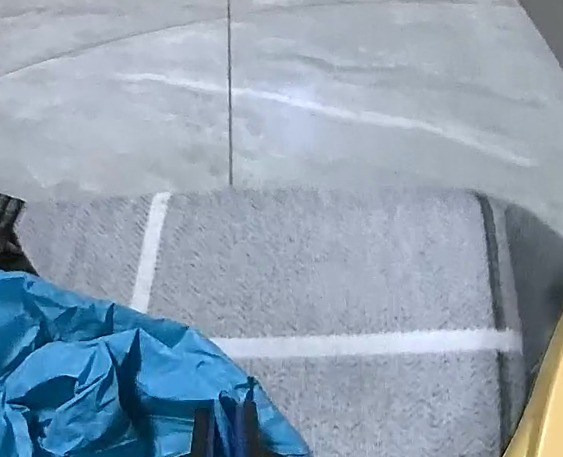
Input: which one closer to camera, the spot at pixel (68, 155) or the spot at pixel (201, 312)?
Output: the spot at pixel (201, 312)
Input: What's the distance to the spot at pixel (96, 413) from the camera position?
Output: 10.5 centimetres
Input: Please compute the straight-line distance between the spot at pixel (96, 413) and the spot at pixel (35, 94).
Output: 65.2 centimetres
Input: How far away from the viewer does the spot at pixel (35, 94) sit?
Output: 62.1 centimetres
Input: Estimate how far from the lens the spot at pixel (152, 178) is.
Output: 50.6 centimetres
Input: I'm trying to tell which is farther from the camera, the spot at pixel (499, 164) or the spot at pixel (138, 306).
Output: the spot at pixel (499, 164)
